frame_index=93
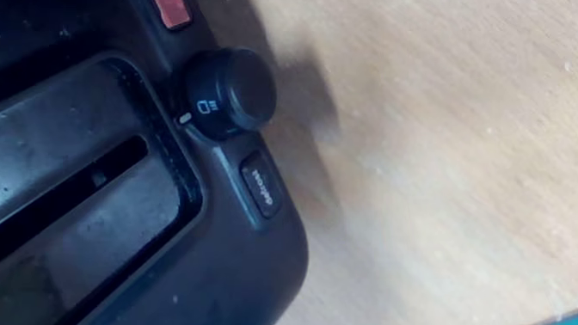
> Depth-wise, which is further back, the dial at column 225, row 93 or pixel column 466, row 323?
pixel column 466, row 323
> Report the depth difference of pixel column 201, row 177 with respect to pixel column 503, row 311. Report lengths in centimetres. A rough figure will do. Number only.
-6
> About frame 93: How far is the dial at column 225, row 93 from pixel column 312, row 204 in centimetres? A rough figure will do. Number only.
11
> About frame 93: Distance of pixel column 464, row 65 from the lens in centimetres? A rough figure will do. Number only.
26
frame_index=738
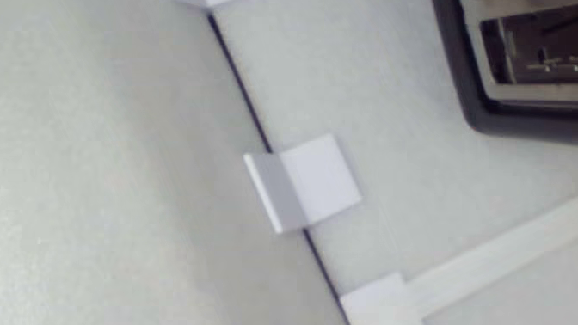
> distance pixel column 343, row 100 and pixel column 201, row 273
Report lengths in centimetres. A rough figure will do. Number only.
23
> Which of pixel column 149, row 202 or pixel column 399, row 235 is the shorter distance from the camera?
pixel column 149, row 202
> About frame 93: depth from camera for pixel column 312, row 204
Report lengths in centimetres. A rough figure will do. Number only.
34
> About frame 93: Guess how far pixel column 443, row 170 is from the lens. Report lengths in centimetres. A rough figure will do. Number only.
29
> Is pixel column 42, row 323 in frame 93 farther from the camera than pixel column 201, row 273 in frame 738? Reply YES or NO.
NO
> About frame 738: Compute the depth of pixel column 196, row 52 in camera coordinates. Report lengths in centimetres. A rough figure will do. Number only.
55
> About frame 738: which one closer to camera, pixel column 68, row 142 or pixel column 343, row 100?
pixel column 68, row 142
